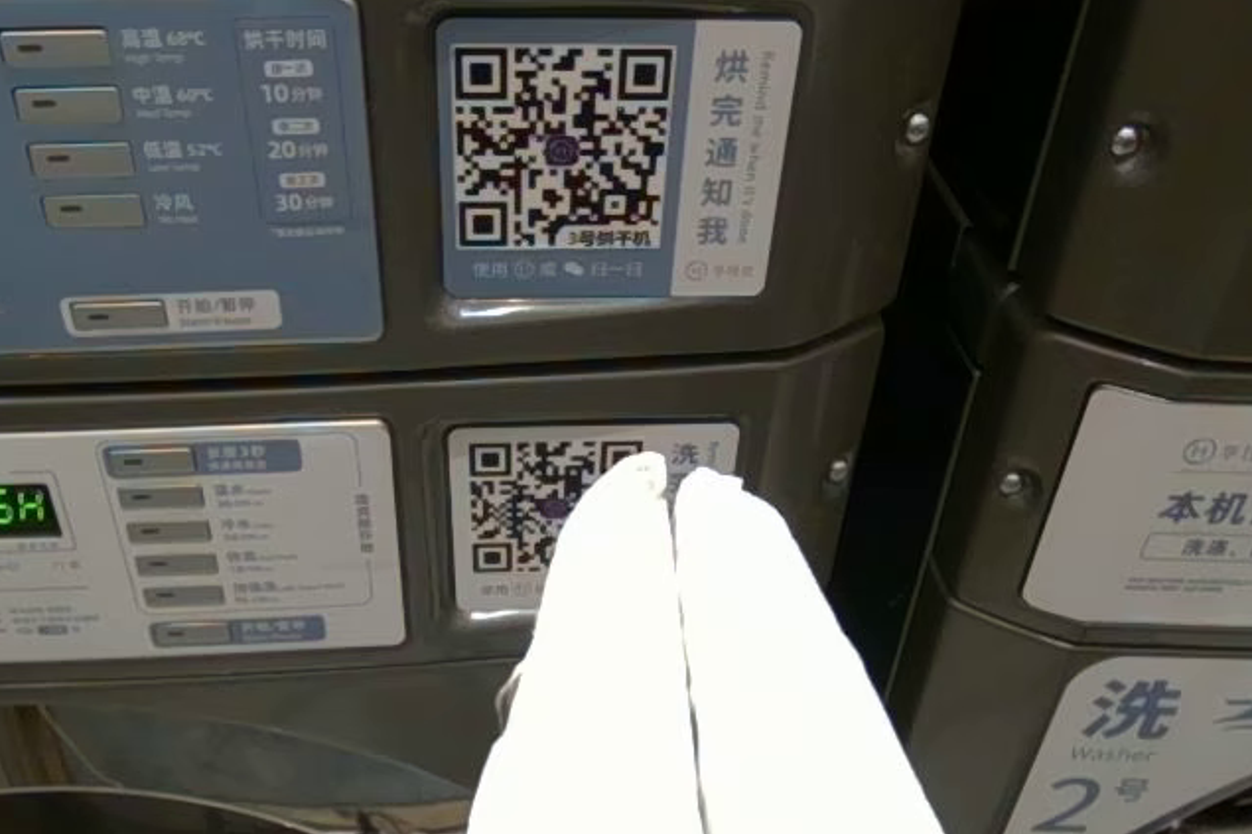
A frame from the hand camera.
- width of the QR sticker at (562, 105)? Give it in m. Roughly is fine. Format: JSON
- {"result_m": 0.06}
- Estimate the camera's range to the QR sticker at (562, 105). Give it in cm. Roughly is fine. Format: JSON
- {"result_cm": 36}
